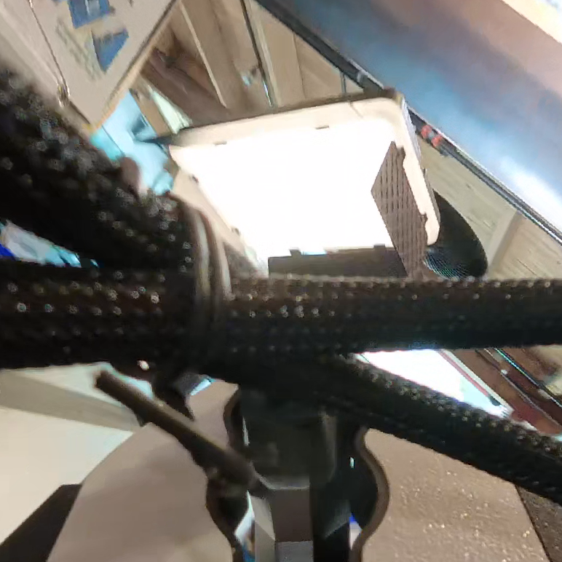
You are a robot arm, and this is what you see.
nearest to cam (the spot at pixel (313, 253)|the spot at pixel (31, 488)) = spot at pixel (31, 488)
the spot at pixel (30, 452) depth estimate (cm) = 32.5
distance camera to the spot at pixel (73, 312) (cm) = 5.4
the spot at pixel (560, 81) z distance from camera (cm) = 240.5
